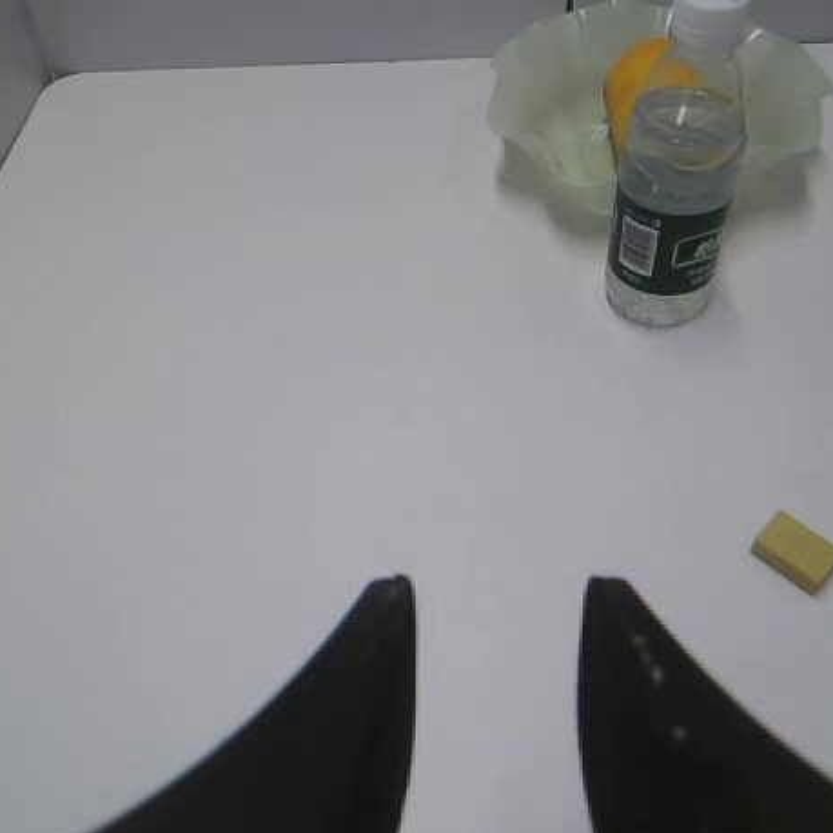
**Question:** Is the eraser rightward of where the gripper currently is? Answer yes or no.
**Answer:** Yes

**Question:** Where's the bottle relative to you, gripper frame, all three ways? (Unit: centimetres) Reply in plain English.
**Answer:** Looks like 9.2 cm right, 4.7 cm up and 33.0 cm forward.

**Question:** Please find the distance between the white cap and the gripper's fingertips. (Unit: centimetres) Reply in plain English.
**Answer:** 33.9 cm, roughly.

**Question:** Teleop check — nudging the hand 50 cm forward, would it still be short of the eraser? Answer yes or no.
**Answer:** No

